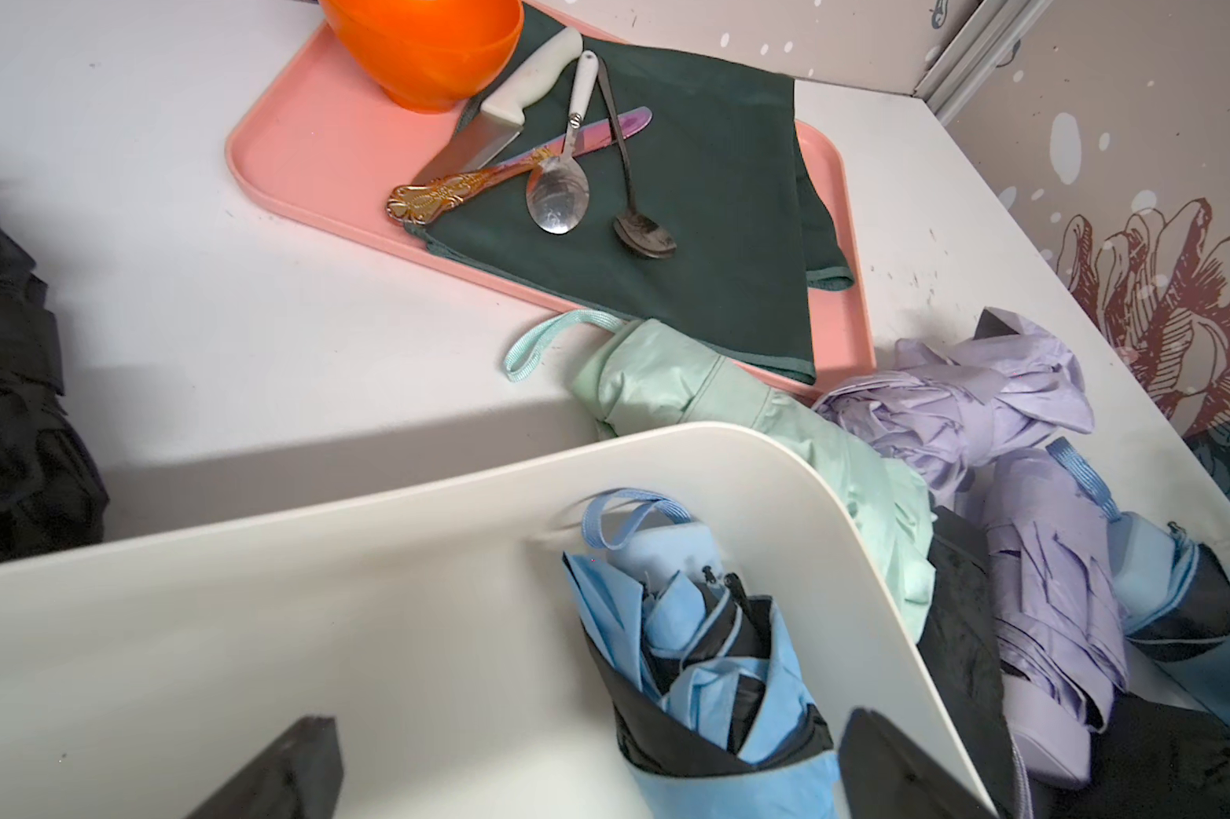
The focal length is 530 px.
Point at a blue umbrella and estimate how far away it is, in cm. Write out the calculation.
Pixel: (724, 739)
Edges: (623, 752), (801, 678)
Apparent span = sqrt((801 - 623)**2 + (752 - 678)**2) = 193 px
Actual span ~ 6.2 cm
Depth = focal length * actual span / apparent span = 530 * 6.2 / 193 = 17.0 cm
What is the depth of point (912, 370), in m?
0.302
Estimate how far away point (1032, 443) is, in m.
0.294
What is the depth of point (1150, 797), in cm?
21.5
